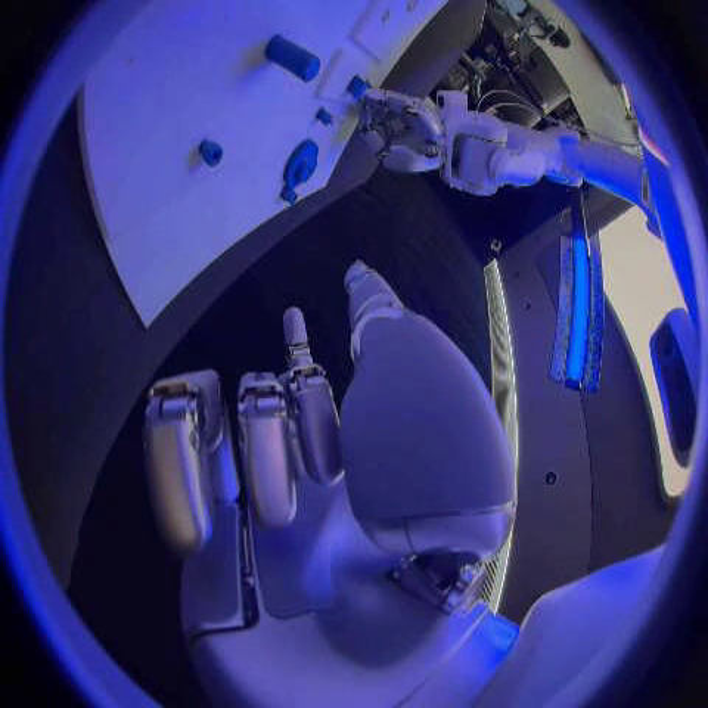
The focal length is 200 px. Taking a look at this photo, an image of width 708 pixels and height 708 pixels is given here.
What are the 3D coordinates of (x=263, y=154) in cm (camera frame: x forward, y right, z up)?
(15.9, -9.1, 16.9)

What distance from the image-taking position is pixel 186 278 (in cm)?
17.6

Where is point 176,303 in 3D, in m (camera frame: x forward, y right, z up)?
(0.190, -0.216, 0.050)

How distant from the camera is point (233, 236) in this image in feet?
0.716

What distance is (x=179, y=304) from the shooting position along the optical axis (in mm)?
199

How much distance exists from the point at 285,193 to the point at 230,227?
0.093 metres

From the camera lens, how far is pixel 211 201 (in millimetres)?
143

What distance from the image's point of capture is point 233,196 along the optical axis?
16.8 centimetres

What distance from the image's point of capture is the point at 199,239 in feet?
0.530

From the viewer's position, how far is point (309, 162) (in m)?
0.225

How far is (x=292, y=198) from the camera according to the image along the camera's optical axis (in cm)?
25.2

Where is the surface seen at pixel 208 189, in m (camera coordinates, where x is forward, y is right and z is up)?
(0.130, -0.127, 0.118)

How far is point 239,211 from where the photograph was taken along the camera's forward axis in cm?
19.5
